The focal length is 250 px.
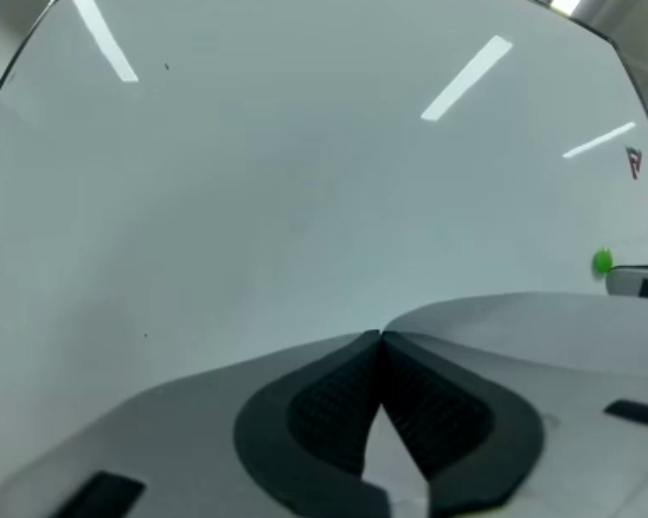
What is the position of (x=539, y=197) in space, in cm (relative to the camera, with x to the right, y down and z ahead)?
(21.2, -5.4, 19.1)

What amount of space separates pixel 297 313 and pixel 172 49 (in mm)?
298

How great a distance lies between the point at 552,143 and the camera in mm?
194

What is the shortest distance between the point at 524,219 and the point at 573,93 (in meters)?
0.243

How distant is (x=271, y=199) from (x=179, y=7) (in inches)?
11.62

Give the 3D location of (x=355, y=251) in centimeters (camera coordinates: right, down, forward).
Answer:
(2.4, -0.5, 19.3)

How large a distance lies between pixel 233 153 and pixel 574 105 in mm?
425

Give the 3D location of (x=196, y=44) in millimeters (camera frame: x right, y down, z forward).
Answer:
(-150, -216, 206)

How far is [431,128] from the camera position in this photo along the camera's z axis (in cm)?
19.7

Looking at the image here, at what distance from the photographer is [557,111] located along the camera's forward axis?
19.5cm

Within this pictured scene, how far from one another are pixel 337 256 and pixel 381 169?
0.264ft

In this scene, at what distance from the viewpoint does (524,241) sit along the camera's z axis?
0.189m

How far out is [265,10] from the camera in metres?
0.208

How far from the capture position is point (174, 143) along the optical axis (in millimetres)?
201

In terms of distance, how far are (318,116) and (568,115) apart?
0.318m

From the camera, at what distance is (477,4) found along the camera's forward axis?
0.206 metres

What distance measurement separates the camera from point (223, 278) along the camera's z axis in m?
0.195

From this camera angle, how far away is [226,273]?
0.639 feet
